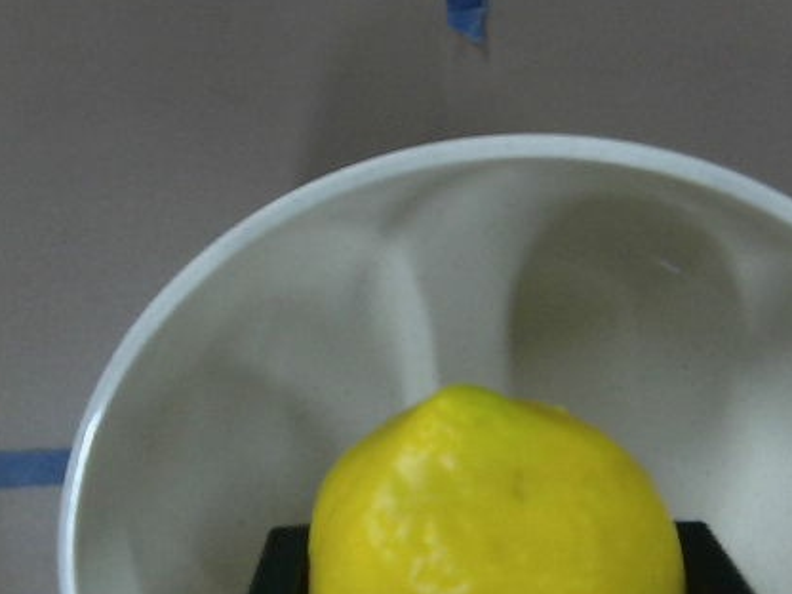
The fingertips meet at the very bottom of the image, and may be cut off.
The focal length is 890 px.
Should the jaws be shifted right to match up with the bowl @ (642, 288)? yep
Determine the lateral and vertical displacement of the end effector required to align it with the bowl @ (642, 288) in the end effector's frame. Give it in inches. 1.5in right / 1.7in up
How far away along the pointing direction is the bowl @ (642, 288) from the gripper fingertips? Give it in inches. 1.8in
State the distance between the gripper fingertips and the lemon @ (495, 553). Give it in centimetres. 3.8cm
